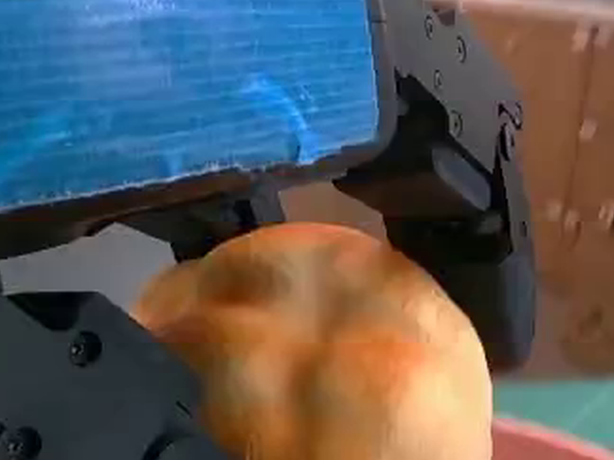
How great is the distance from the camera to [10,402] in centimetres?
7.9

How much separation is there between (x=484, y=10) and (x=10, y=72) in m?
2.516

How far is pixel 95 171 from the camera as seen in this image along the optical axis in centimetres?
6.5

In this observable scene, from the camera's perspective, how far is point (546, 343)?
6.426ft

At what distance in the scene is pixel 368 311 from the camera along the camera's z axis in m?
0.111

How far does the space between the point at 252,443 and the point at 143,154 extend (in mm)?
50

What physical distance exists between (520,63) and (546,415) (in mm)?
2025

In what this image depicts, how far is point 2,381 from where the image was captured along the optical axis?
77 millimetres

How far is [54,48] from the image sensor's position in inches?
2.46

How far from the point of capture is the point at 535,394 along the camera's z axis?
1.399ft

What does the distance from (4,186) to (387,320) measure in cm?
6.3

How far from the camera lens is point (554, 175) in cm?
214.2

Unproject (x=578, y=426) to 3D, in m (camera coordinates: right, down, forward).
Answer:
(0.150, 0.109, 0.394)

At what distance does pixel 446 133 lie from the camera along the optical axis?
0.410 ft

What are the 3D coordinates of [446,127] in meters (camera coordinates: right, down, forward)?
(0.023, -0.017, 0.124)

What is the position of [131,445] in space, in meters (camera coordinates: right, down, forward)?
(-0.020, 0.025, 0.086)
